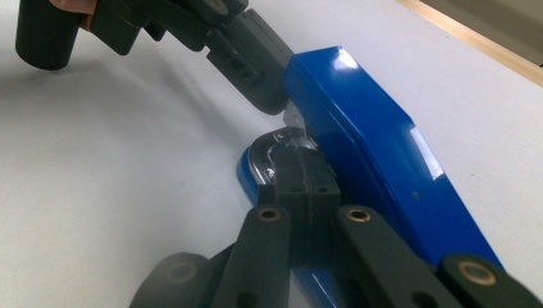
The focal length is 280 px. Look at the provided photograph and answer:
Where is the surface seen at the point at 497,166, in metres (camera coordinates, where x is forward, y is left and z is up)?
(0.161, -0.132, -0.007)

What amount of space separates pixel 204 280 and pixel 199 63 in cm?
17.0

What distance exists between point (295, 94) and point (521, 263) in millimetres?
128

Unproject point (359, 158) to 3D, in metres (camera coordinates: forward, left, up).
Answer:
(0.083, -0.026, -0.001)

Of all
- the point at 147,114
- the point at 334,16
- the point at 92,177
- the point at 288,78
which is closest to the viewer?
the point at 288,78

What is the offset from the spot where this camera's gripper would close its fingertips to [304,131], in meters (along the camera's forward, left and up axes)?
(0.005, -0.005, 0.016)

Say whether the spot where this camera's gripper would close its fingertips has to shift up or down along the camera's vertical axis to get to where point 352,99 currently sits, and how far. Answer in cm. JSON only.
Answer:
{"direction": "up", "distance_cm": 2.4}

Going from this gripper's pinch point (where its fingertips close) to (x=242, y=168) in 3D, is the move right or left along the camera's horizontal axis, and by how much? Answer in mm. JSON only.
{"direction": "left", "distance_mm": 22}

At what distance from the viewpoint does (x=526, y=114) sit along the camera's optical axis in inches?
7.80

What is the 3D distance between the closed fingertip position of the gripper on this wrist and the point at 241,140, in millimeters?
45

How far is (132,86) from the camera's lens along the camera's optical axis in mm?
163

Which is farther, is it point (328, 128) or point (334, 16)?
point (334, 16)

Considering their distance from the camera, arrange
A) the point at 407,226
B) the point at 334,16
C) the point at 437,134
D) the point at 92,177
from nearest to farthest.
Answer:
the point at 407,226
the point at 92,177
the point at 437,134
the point at 334,16

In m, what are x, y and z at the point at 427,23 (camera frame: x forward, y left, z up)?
(0.278, -0.157, 0.131)

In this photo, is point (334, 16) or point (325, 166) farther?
point (334, 16)

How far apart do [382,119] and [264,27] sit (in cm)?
6.2

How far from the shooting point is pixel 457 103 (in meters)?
0.197

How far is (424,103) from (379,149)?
136 mm

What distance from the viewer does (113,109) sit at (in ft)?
0.492

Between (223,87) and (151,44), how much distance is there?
67 mm

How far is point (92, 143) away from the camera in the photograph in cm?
13.4

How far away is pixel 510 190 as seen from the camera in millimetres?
151

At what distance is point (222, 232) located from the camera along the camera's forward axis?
0.115 m

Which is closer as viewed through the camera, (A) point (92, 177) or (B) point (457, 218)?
(B) point (457, 218)

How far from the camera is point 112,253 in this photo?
0.104 meters

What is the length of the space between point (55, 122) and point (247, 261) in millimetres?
147

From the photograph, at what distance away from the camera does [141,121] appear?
0.147 metres
